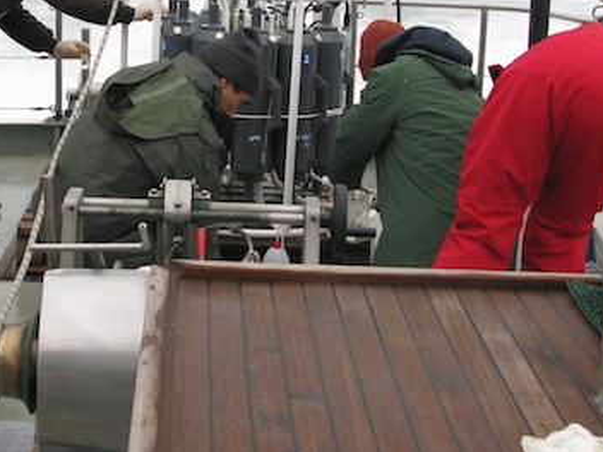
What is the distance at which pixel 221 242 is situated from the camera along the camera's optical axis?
13.0ft

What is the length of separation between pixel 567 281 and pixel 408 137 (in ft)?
4.18

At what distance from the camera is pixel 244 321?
5.79 feet

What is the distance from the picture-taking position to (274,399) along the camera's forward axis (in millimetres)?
1541

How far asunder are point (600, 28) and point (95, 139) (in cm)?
125

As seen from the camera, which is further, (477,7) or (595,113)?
(477,7)

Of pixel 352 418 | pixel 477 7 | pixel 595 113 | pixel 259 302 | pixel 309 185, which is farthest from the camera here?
pixel 477 7

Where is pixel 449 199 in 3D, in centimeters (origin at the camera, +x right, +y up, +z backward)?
(37, 7, -315)

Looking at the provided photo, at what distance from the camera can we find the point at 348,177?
3350 millimetres

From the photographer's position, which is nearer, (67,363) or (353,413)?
(353,413)

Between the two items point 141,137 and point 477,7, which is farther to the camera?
point 477,7

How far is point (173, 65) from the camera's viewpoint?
320 cm

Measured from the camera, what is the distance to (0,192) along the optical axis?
4958 mm

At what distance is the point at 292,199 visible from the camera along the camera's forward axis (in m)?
3.67

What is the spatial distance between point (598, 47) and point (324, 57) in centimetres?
120

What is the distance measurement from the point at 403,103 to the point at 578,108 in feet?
2.06

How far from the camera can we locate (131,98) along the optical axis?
10.2ft

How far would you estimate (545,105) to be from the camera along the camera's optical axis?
2671mm

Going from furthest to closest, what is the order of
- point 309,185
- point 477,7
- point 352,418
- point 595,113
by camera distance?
point 477,7
point 309,185
point 595,113
point 352,418

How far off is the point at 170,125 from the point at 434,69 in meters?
0.71

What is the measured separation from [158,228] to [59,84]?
2823 millimetres

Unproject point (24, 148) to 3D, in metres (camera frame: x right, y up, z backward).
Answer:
(-1.28, 0.36, -5.62)

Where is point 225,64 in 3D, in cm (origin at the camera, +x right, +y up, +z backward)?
(-20, 43, -327)
